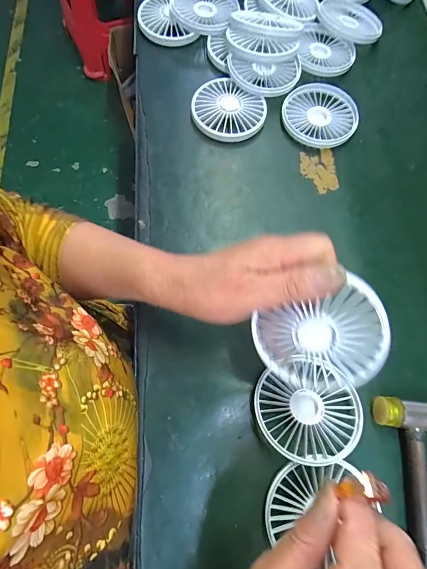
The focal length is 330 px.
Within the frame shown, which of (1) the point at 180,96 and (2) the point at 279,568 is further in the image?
(1) the point at 180,96

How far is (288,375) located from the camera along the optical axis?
242 millimetres

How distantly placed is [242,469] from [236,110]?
37.9 centimetres

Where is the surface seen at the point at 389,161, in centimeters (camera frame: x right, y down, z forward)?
(20.7, -14.5, 38.8)

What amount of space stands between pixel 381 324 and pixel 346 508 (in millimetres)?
105

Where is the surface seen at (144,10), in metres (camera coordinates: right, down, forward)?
(-0.092, -0.368, 0.444)

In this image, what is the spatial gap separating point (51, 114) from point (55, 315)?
133.2cm

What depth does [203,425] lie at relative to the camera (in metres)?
0.29

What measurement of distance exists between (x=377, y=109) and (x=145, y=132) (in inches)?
11.47

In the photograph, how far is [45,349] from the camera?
0.18 metres

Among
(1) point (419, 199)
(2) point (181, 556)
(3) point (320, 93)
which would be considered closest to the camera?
(2) point (181, 556)

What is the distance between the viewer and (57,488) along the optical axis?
0.556 ft

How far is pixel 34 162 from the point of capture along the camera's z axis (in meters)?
1.17

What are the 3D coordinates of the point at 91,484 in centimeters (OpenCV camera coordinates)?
(-7.3, 11.9, 19.3)

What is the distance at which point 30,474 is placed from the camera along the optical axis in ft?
0.52

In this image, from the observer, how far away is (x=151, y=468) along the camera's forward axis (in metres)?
0.27

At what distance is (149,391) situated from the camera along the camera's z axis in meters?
0.29

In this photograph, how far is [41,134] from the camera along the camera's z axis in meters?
1.24

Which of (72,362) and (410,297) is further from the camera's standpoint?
(410,297)

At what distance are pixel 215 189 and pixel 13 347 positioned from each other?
0.855ft

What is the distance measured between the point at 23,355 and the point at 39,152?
124.0 cm

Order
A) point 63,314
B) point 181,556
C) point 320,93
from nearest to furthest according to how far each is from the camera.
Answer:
point 63,314 → point 181,556 → point 320,93
